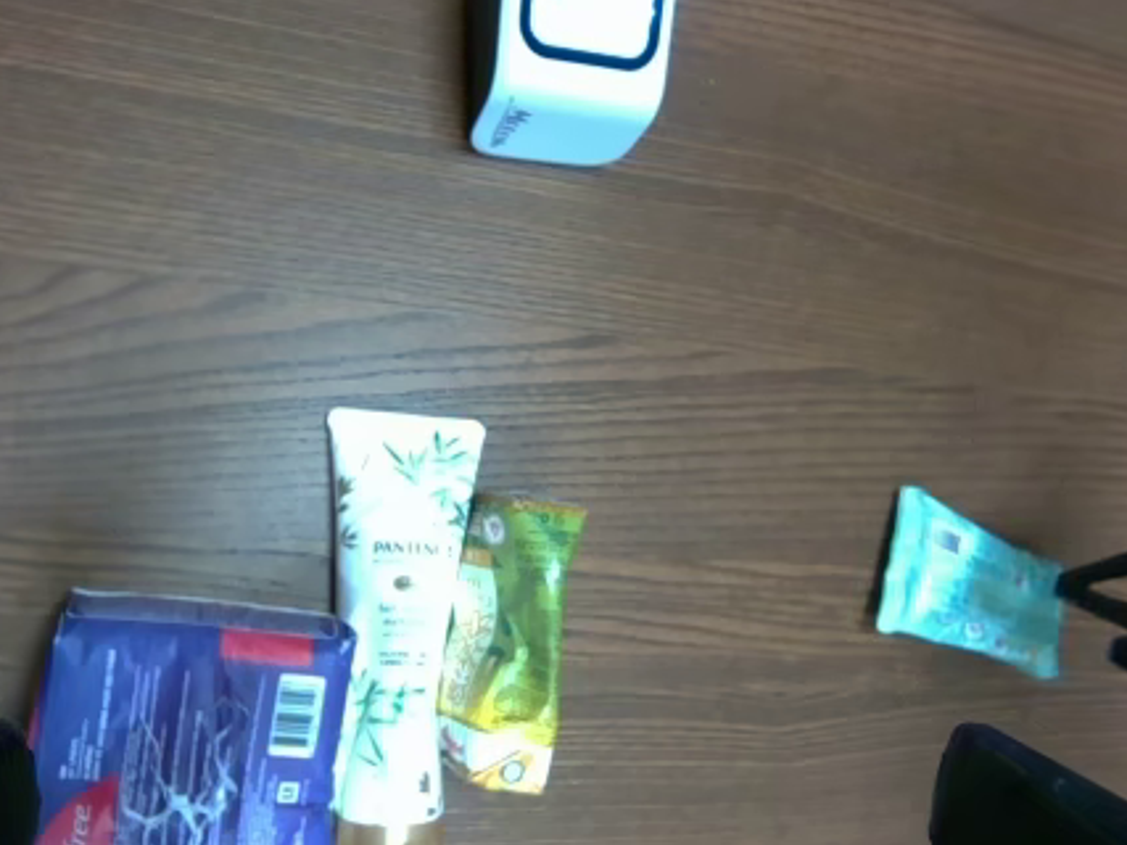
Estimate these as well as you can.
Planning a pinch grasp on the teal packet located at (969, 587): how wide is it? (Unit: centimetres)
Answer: 7.2 cm
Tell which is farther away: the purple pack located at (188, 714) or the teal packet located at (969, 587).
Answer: the teal packet
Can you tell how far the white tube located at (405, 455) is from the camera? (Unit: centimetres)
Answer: 41.2 cm
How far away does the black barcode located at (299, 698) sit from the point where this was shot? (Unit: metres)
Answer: 0.350 m
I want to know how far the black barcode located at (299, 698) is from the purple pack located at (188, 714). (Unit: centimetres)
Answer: 4.3 cm
